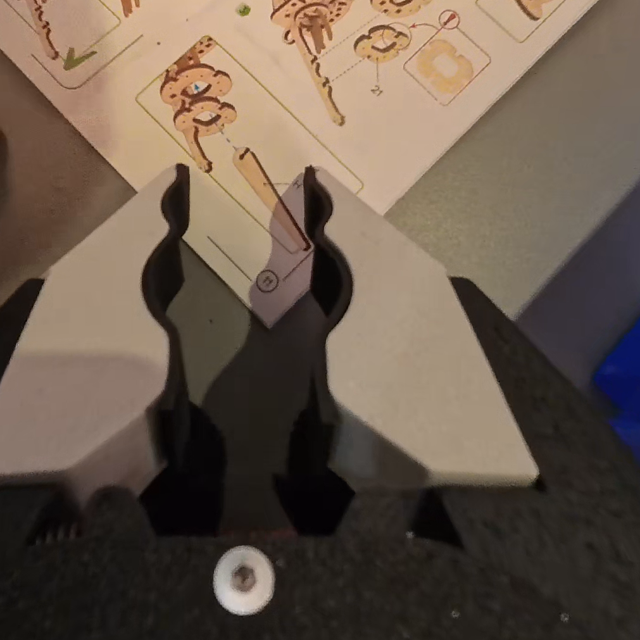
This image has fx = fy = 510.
**What is the distance between the camera and the spot at pixel (42,83)?
[1] 45 mm [2] 247 mm [3] 79 mm [4] 140 mm**
[4]

**Which of these two is further from the camera: the spot at pixel (409,313), the spot at pixel (294,81)?
[1] the spot at pixel (294,81) [2] the spot at pixel (409,313)**
[1]

**Going by depth from the camera, is the spot at pixel (318,212) the nearer one relative to the spot at pixel (504,222)?
[1] Yes [2] No**
[1]

**So how far away from us is the spot at pixel (518,76) in this picture?
[1] 74 mm [2] 160 mm**
[2]

**What depth would a depth sensor at the camera report for the spot at pixel (68,232)?
[1] 237 mm [2] 399 mm [3] 140 mm [4] 83 mm**
[3]

**How far apart, point to point, are the spot at pixel (409,313) and the spot at pixel (518,76)?
[1] 61 mm [2] 113 mm**
[2]

